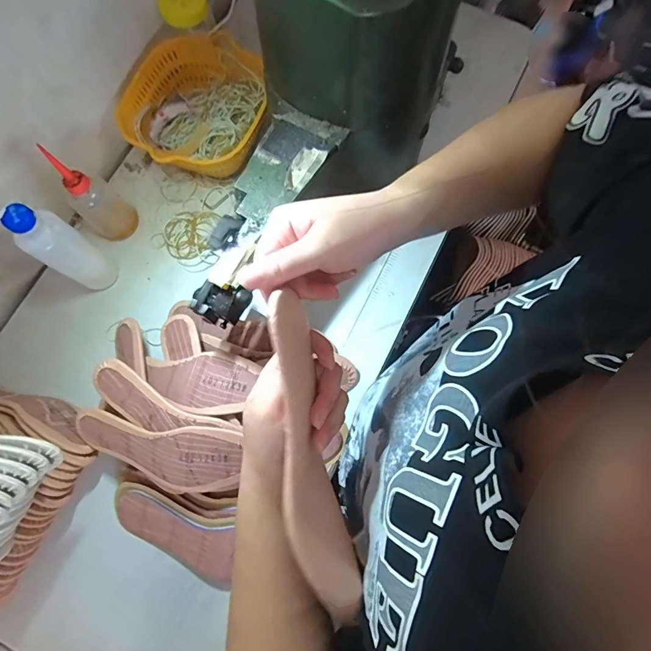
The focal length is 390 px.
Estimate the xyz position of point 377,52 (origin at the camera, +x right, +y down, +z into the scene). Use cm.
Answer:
(4.8, -25.2, 35.9)

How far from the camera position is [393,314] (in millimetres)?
591

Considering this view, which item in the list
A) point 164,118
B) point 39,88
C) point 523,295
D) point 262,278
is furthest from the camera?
point 164,118

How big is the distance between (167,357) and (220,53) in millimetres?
468

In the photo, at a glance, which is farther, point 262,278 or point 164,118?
point 164,118

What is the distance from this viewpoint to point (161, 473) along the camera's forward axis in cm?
44.6

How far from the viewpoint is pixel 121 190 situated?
62.0cm

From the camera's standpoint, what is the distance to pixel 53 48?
1.544ft

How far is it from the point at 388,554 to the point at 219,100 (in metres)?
0.624

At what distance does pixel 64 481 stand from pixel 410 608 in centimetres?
45.4

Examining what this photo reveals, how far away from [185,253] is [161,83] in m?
0.271

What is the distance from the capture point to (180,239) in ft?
1.952

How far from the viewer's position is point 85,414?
1.556 ft

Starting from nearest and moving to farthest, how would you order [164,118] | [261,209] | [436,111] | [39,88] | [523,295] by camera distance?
[523,295] → [261,209] → [39,88] → [164,118] → [436,111]

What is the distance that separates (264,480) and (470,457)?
0.149 m

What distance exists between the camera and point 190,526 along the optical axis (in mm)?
474

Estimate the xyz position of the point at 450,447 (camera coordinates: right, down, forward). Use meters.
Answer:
(0.083, 0.081, 0.258)

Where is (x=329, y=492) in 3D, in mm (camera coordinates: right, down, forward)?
(3, 140, 324)

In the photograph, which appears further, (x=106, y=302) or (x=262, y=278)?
(x=106, y=302)

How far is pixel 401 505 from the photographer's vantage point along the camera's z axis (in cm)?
25.4

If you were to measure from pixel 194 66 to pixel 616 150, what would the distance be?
0.603 meters

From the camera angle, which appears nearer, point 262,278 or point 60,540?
point 262,278

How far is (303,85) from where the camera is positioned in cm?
39.8
